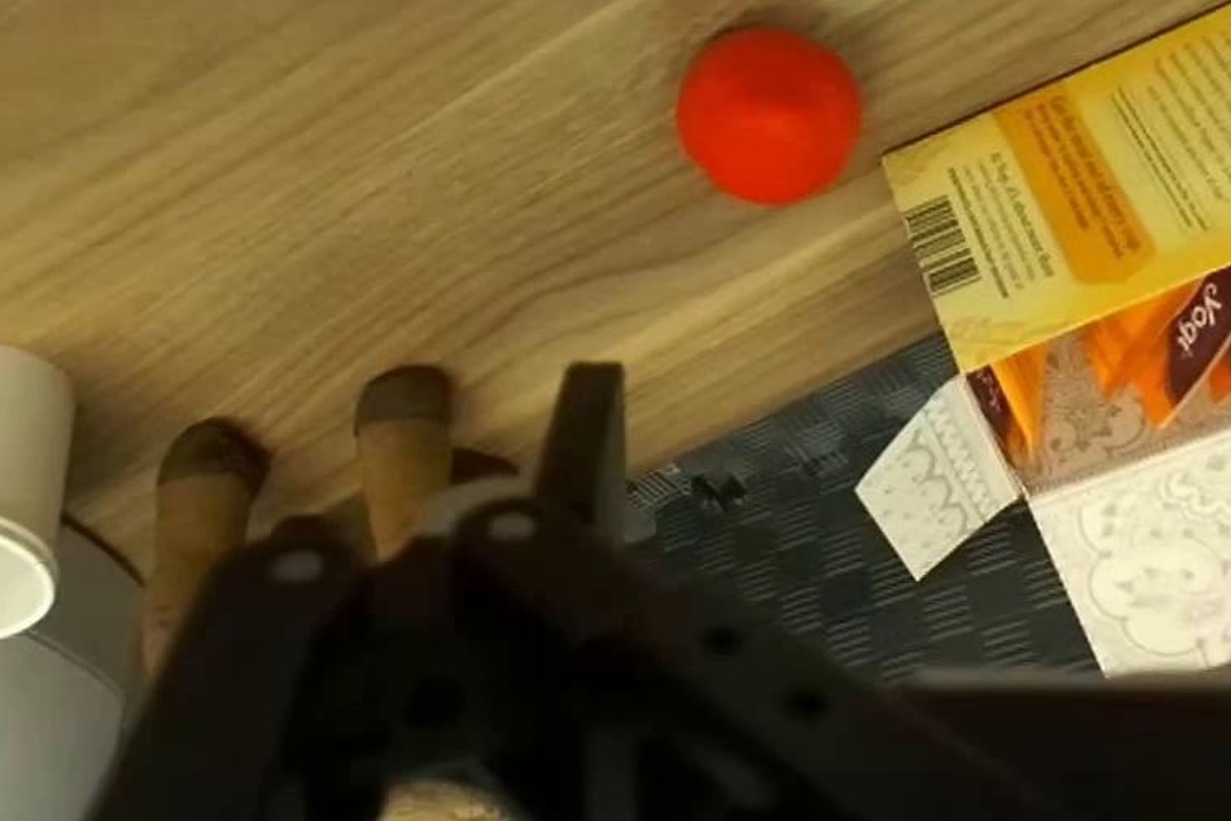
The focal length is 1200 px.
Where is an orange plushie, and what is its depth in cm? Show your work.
Position in the image: (770, 115)
Opposite edges: (682, 82), (856, 151)
Size in pixels = sqrt((856 - 682)^2 + (151 - 82)^2) = 187 px
Physical size: about 4.5 cm
Distance from the camera = focal length * physical size / size in pixels = 1200 * 4.5 / 187 = 28.9 cm
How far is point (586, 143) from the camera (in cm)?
32.7
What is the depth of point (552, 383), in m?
0.394
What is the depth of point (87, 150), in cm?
30.5
